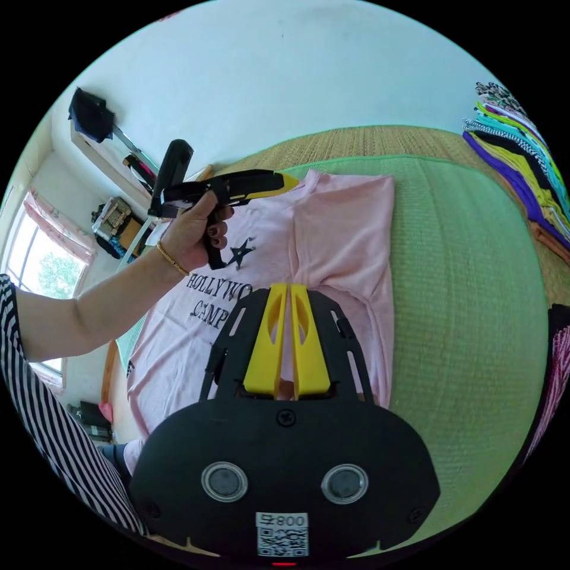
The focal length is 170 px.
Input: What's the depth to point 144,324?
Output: 42.9 centimeters.
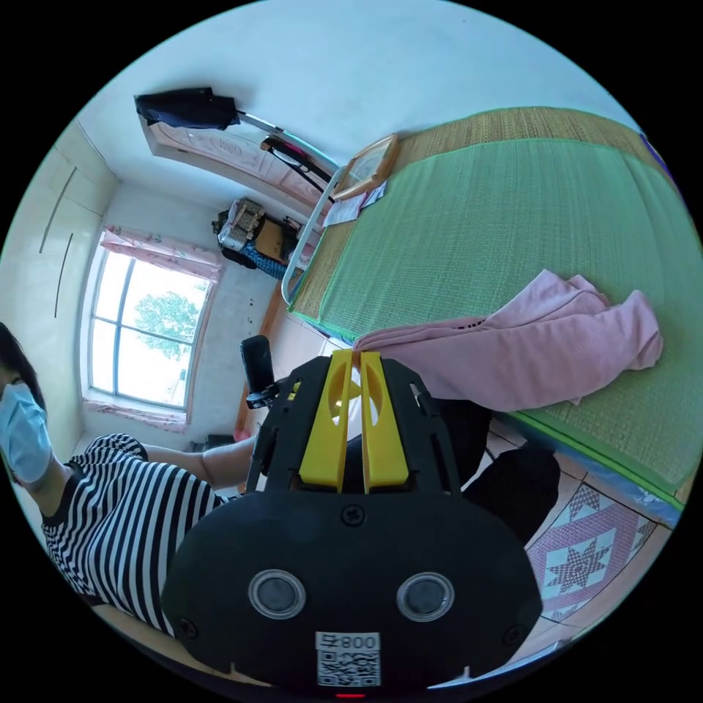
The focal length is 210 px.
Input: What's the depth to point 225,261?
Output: 265.2 centimeters.
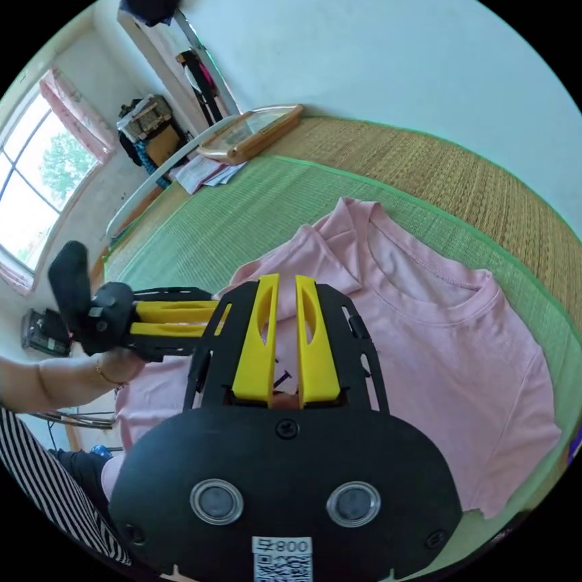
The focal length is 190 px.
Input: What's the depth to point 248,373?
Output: 6.6 centimeters.
